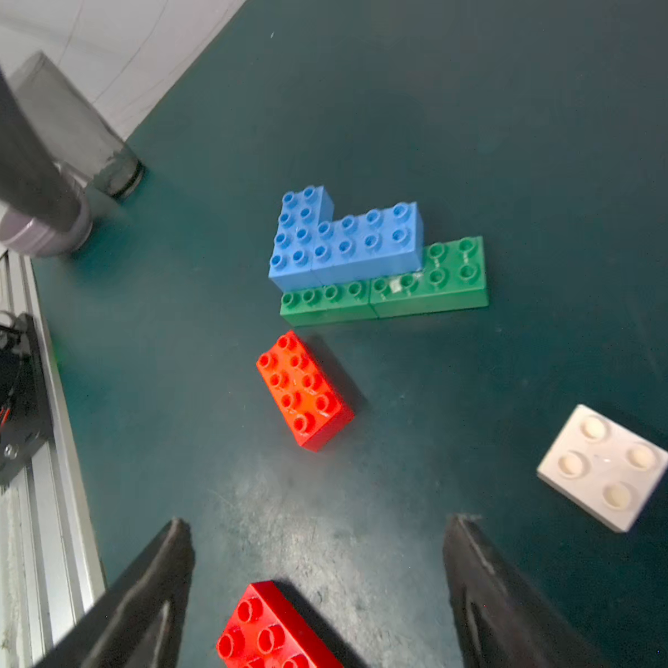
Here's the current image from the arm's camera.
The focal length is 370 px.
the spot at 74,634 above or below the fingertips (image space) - below
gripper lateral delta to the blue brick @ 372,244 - 3.6 centimeters to the right
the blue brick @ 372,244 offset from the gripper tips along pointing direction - 15.7 centimeters
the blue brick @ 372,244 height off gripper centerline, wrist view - 3.2 centimeters up
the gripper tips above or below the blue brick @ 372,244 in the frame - below
